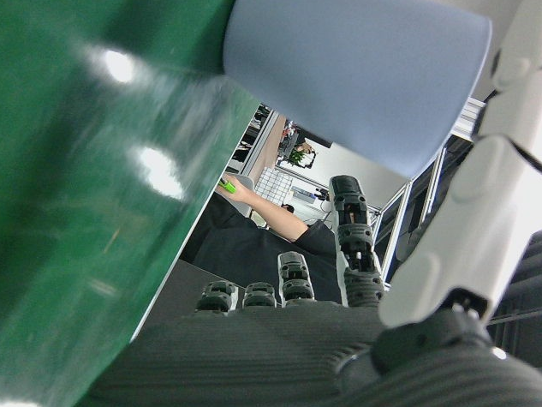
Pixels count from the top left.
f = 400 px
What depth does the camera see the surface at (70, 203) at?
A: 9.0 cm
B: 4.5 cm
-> A: 9.0 cm
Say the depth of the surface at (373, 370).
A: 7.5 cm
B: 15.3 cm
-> A: 7.5 cm
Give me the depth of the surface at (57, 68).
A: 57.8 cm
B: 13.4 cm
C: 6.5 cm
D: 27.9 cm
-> C: 6.5 cm
